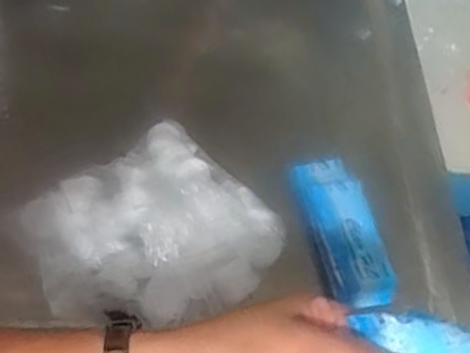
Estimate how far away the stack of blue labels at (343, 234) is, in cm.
59.4
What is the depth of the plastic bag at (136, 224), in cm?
55.7
